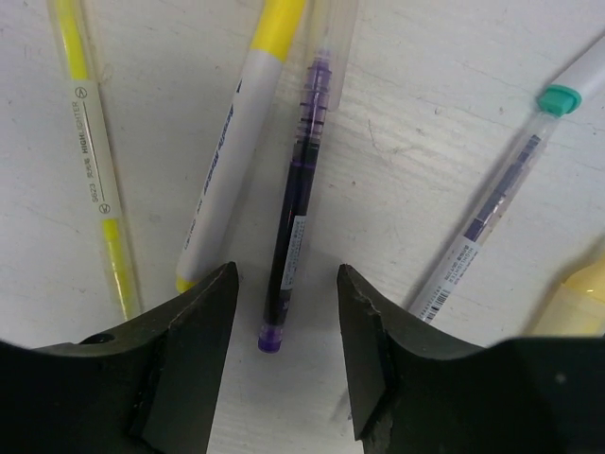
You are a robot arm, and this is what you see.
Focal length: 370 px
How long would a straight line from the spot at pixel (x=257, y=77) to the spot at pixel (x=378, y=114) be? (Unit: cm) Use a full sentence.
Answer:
Measured in 3D, the distance from the spot at pixel (x=257, y=77) to the spot at pixel (x=378, y=114) is 4.6 cm.
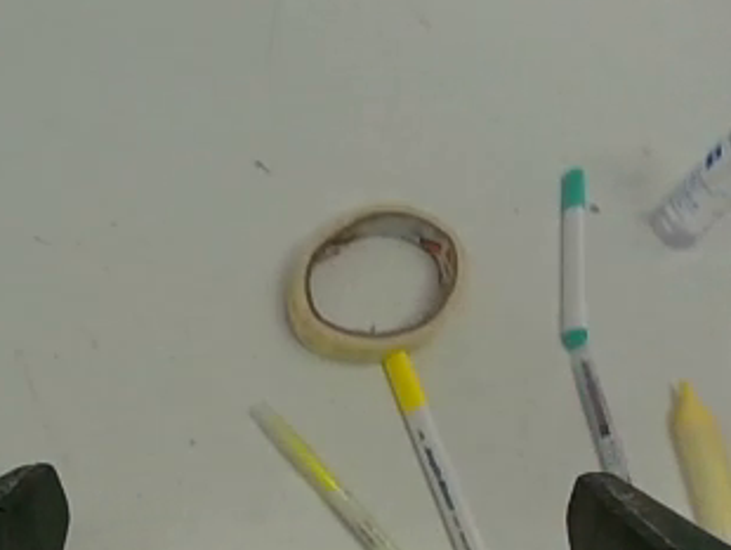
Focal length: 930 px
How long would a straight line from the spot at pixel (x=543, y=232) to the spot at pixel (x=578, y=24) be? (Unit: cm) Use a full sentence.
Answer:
Measured in 3D, the distance from the spot at pixel (x=543, y=232) to the spot at pixel (x=578, y=24) is 19.5 cm.
